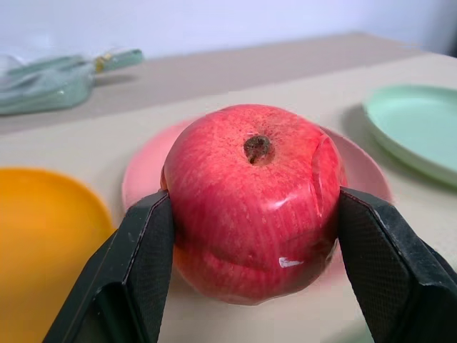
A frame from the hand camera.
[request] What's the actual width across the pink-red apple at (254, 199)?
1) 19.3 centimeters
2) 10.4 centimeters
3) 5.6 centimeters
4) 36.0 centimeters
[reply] 3)
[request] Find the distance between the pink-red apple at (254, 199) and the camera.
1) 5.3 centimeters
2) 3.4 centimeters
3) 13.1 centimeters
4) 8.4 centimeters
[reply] 4)
